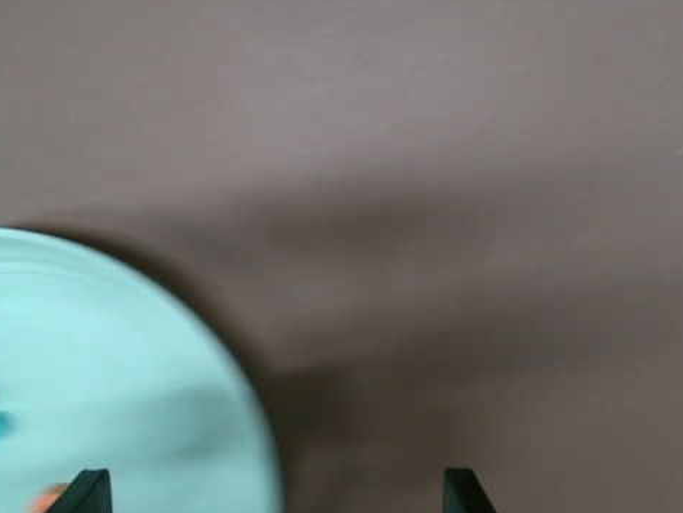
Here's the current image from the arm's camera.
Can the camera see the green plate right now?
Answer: Yep.
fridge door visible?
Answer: Nope.
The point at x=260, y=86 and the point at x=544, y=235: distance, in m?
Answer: 0.118 meters.
